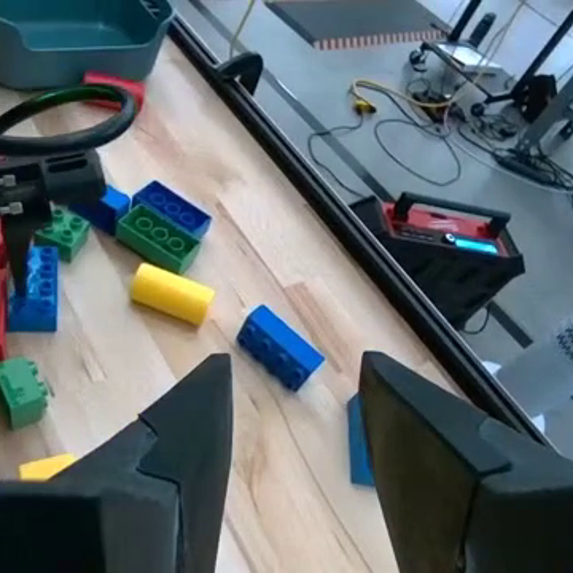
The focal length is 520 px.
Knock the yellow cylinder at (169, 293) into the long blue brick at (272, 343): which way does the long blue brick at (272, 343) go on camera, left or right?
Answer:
right
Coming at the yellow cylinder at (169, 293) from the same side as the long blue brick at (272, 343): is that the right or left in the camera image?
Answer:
right
